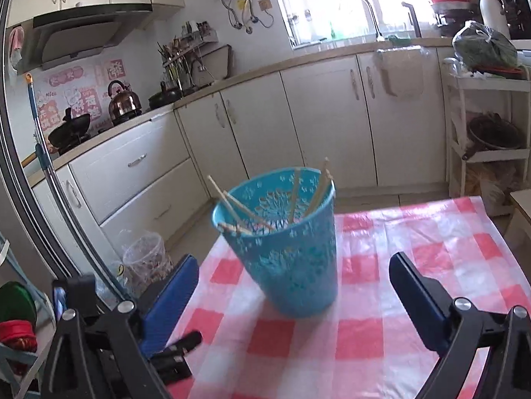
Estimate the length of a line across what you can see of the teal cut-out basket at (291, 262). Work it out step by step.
Real size ≈ 18.3 cm
Opposite edges: (253, 178), (337, 291)
Size in pixels = √((337 − 253)² + (291 − 178)²) = 141 px
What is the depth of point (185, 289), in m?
0.10
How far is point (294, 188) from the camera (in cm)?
29.6
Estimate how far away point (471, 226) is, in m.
0.31
